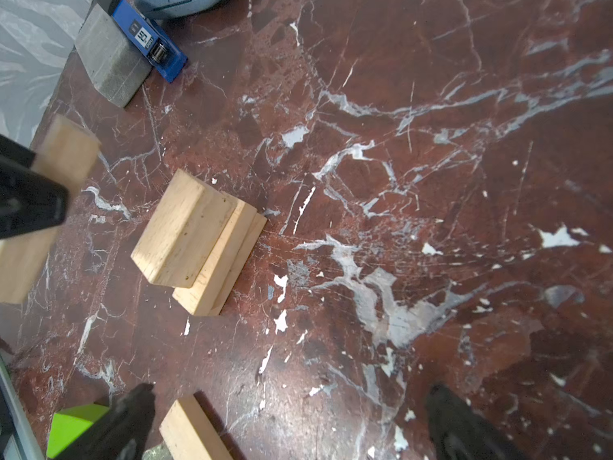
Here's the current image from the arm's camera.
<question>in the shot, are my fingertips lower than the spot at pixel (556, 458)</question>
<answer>No.</answer>
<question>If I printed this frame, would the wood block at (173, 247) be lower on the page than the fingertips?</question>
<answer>No.</answer>
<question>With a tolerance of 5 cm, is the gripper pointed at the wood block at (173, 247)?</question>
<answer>No</answer>
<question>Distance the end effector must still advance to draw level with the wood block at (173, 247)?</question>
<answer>Close to 0.075 m.</answer>
